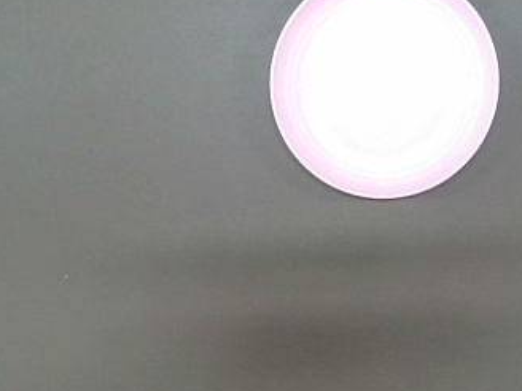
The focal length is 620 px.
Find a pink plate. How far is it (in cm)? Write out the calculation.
Position in the image: (385, 61)
Opposite edges: (271, 82), (498, 82)
Span in pixels = 498 - 271 = 227 px
Real span ≈ 19.7 cm
Depth = focal length × real span / span in pixels = 620 × 19.7 / 227 = 53.8 cm
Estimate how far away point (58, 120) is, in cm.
57.0
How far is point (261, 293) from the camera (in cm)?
58.7
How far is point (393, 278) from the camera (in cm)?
58.1
